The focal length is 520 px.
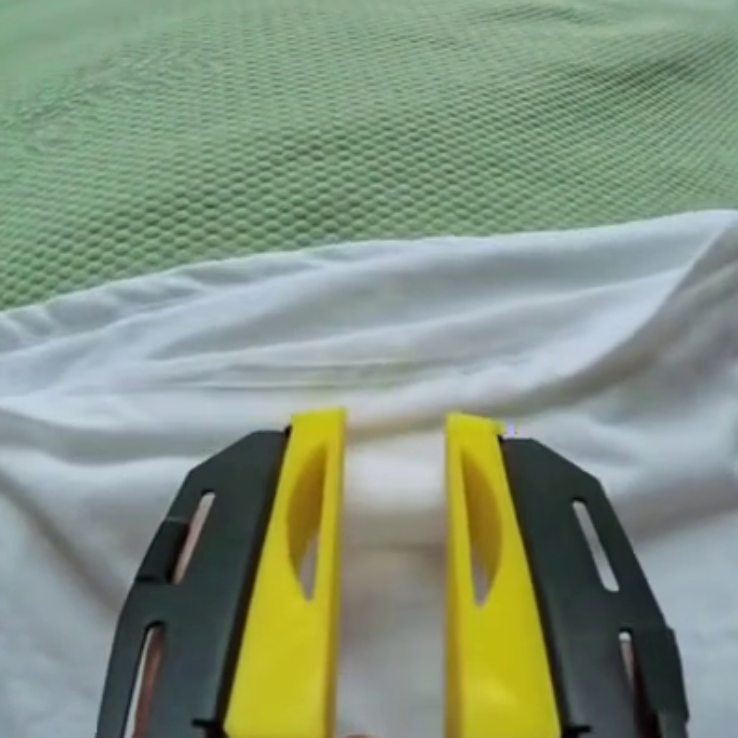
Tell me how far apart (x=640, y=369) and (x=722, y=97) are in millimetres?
340

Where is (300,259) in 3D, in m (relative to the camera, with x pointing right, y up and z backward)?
(-0.031, 0.050, -0.241)

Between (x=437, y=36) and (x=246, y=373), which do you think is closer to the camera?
(x=246, y=373)

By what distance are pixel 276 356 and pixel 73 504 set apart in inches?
3.88

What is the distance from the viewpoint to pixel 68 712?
5.71 inches

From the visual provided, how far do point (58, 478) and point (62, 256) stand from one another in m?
0.116

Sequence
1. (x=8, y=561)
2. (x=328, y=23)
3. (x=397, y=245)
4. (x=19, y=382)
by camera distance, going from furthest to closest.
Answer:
(x=328, y=23) > (x=397, y=245) > (x=19, y=382) > (x=8, y=561)

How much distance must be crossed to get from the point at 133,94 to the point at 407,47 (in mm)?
185

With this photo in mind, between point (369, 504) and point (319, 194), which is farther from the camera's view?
point (319, 194)

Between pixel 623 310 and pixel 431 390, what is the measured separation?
0.364 feet

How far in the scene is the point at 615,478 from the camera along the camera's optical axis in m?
0.206

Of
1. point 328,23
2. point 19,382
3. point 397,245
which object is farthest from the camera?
point 328,23

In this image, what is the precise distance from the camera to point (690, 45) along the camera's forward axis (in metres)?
0.407

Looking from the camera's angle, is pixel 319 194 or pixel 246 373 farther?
pixel 319 194

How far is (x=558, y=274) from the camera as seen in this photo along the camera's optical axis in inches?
9.99

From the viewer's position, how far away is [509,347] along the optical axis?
0.756 feet

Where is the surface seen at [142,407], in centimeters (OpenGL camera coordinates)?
(-8.9, -1.3, -19.6)

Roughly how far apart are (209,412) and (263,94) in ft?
0.684

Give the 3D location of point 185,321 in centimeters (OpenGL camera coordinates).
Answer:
(-7.7, 2.1, -21.7)

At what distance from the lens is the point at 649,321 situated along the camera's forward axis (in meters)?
0.231

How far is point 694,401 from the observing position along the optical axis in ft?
0.737

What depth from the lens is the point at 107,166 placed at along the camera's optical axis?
0.264m

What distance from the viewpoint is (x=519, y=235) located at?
262mm
